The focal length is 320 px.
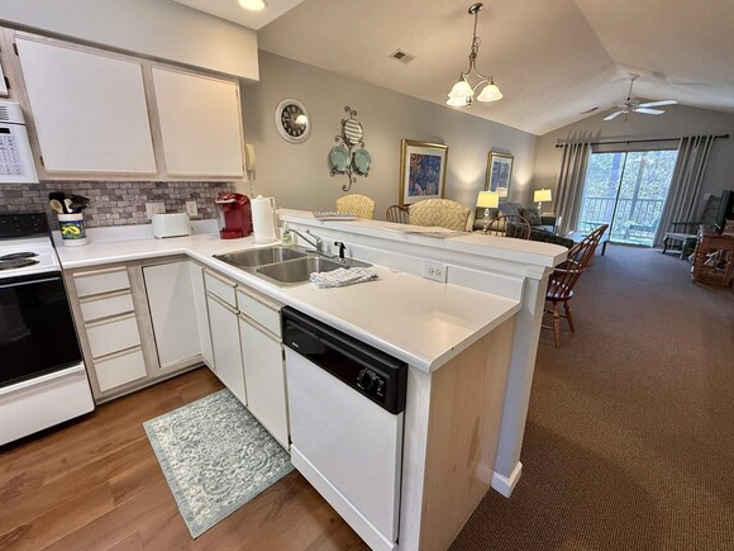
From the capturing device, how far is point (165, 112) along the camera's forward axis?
6.78 ft

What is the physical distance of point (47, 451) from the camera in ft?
5.58

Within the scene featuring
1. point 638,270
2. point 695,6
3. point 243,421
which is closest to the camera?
point 243,421

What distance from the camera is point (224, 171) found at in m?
2.39

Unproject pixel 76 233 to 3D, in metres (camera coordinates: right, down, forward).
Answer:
(-1.85, -0.27, 2.03)

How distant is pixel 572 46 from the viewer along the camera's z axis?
12.2 ft

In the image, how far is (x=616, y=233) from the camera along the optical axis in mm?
7247

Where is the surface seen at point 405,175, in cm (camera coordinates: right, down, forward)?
(56, -145, 453)

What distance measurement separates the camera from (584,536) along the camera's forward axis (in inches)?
51.9

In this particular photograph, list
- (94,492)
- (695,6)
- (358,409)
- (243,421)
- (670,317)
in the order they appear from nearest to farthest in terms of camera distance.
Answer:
1. (358,409)
2. (94,492)
3. (243,421)
4. (695,6)
5. (670,317)

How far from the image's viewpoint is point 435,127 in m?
4.87

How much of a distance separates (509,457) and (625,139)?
8.01 m

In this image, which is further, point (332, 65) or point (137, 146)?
point (332, 65)

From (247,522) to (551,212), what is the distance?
29.0ft

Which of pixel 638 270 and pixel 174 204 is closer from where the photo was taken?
pixel 174 204

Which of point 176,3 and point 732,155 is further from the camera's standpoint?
point 732,155

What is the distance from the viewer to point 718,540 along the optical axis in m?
1.30

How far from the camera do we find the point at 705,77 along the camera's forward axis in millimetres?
3858

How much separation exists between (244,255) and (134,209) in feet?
3.40

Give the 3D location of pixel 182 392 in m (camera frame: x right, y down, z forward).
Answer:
(-1.23, 0.77, 2.15)

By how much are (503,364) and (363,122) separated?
11.2ft

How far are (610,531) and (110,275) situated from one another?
275 centimetres

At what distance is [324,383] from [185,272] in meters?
1.50
